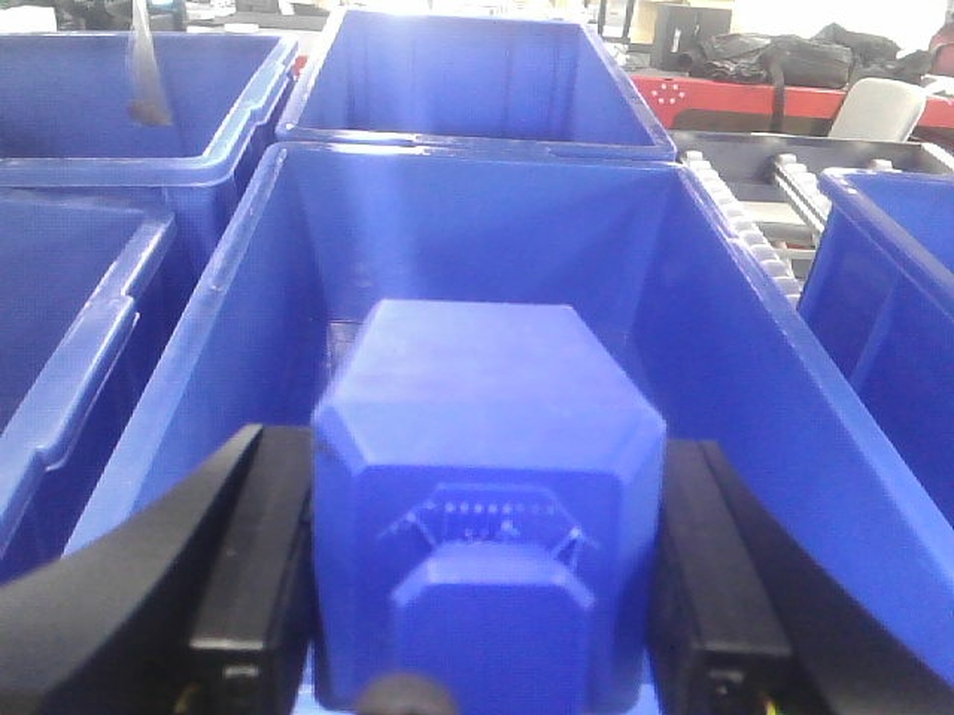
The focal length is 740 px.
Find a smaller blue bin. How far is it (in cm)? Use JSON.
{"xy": [433, 81], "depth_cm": 99.1}
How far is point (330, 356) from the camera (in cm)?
63.2
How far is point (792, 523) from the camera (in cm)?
39.6
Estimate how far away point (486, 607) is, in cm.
7.9
